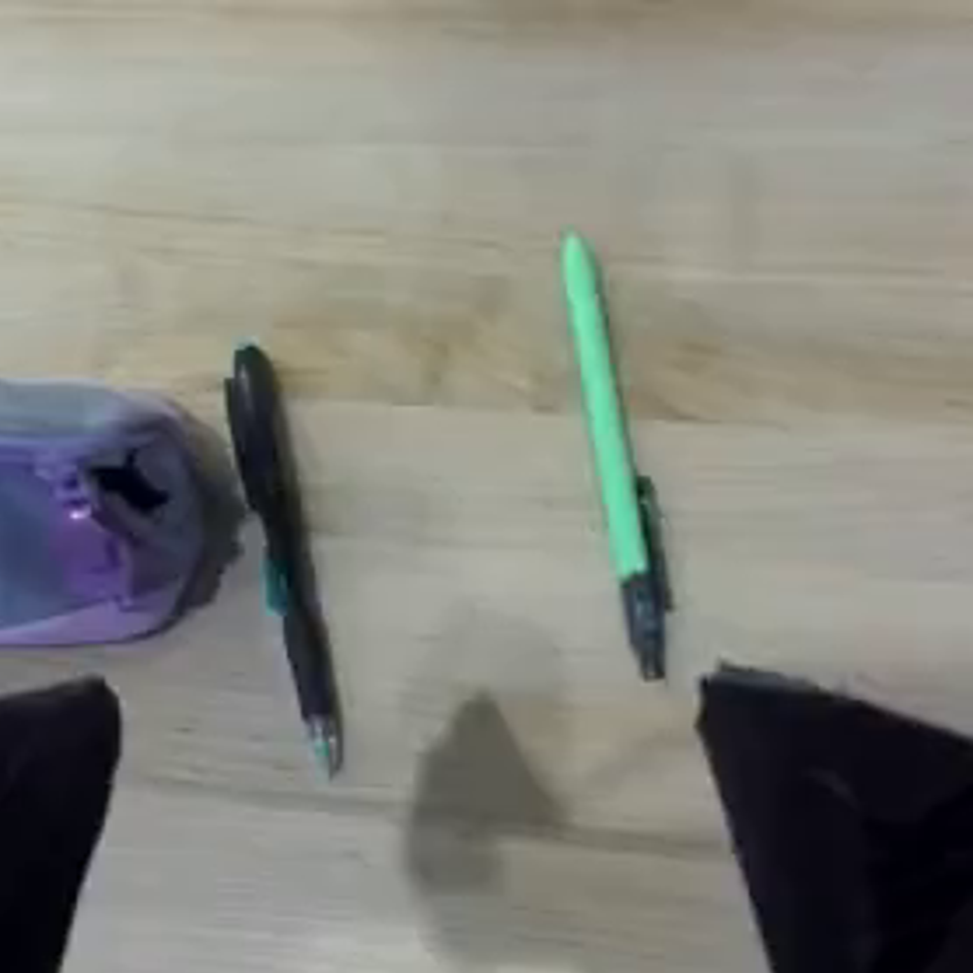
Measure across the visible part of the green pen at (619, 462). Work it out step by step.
Physical size: about 14.6 cm
Endpoints: (577, 234), (660, 682)
Size in the image = sqrt((660 - 577)^2 + (682 - 234)^2) = 456 px
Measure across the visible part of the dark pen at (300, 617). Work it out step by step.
Physical size: about 14.7 cm
Endpoints: (242, 344), (334, 776)
Size in the image = sqrt((334 - 242)^2 + (776 - 344)^2) = 442 px
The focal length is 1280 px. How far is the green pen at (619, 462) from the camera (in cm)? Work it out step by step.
Depth = focal length * physical size / size in the image = 1280 * 14.6 / 456 = 41.0 cm
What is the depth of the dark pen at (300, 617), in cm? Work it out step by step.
Depth = focal length * physical size / size in the image = 1280 * 14.7 / 442 = 42.6 cm
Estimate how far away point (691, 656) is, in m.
0.398
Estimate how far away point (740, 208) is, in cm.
41.3
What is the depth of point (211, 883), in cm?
41.8
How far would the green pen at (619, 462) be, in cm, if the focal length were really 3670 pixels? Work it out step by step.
Depth = focal length * physical size / size in the image = 3670 * 14.6 / 456 = 117.5 cm
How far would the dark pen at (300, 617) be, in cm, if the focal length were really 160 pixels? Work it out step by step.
Depth = focal length * physical size / size in the image = 160 * 14.7 / 442 = 5.3 cm
